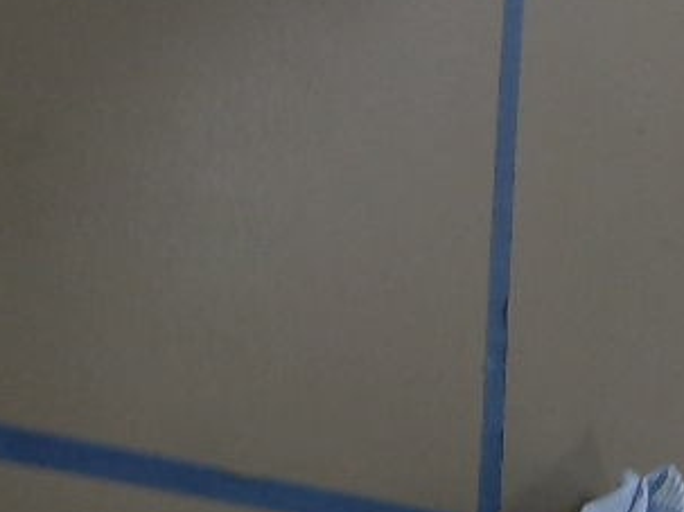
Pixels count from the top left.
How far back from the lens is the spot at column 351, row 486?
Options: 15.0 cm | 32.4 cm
32.4 cm

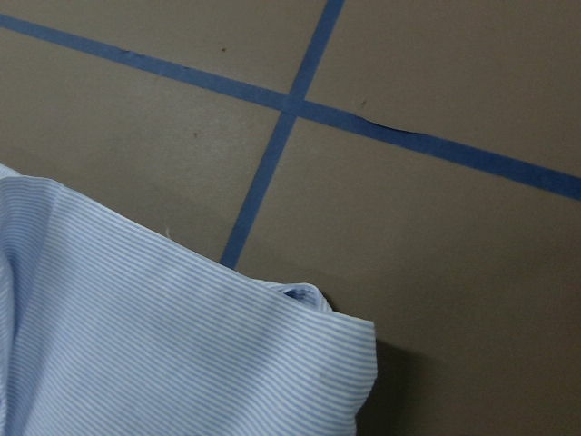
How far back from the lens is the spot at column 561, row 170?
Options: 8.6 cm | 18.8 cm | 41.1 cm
18.8 cm

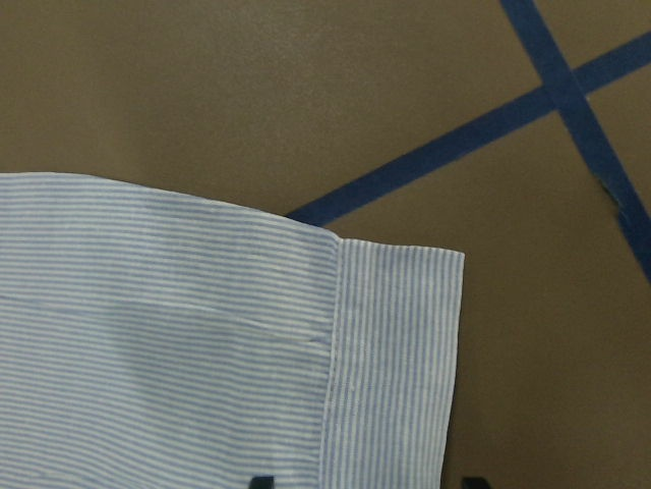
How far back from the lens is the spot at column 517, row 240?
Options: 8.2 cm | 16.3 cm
16.3 cm

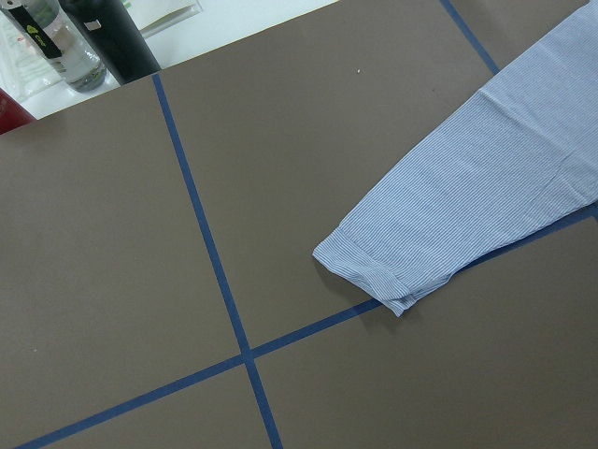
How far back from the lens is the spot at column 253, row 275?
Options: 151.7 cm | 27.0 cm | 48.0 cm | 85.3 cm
48.0 cm

